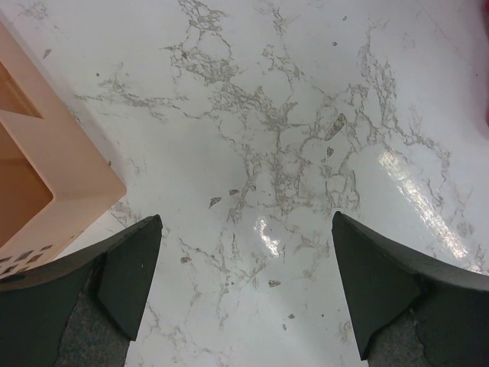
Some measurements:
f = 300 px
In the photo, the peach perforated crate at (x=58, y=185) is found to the left of the gripper.
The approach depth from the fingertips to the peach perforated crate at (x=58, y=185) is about 0.053 m.
